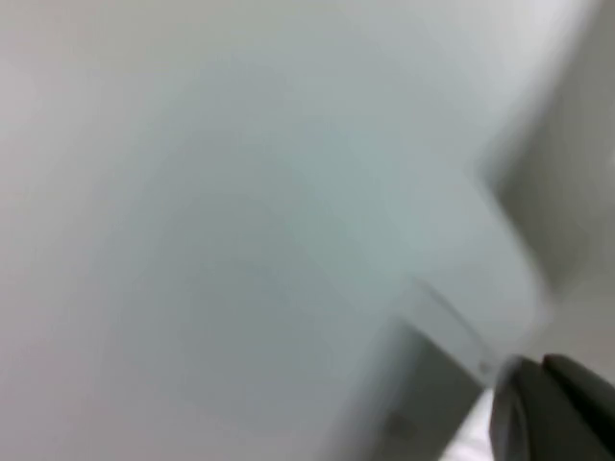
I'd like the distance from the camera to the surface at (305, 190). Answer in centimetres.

approx. 19.0 cm

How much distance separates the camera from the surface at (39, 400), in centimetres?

approx. 21.0 cm

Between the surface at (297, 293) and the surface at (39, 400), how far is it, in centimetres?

approx. 10.6 cm

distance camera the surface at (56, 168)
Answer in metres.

approx. 0.210 m

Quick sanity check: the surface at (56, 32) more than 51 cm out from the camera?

nope

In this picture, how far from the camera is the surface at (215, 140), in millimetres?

approx. 196 mm

